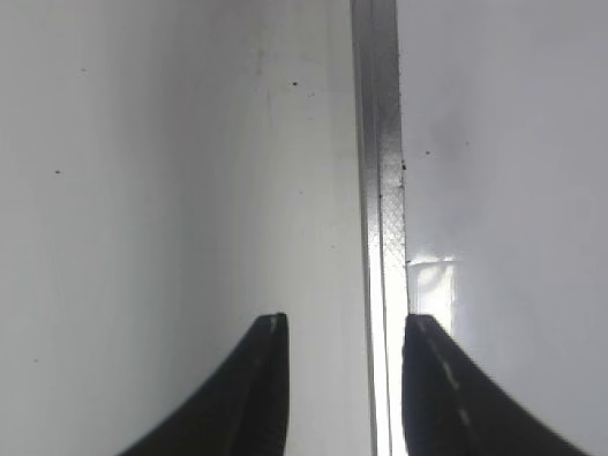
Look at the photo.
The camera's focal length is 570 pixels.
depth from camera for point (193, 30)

Approximately 0.249 m

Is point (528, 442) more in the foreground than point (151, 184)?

Yes

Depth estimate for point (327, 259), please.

Approximately 0.258 m

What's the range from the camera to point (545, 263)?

Approximately 0.248 m

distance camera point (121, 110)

Approximately 0.256 m

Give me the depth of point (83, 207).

Approximately 0.263 m

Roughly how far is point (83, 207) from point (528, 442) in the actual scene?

Approximately 0.232 m

